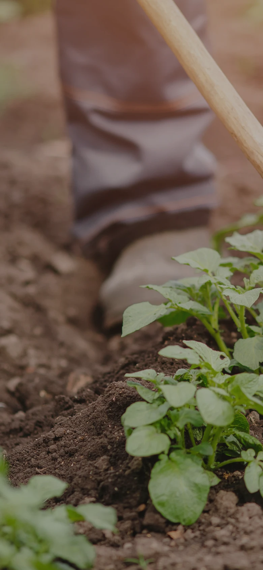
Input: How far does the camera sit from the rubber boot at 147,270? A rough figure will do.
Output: ~31 inches
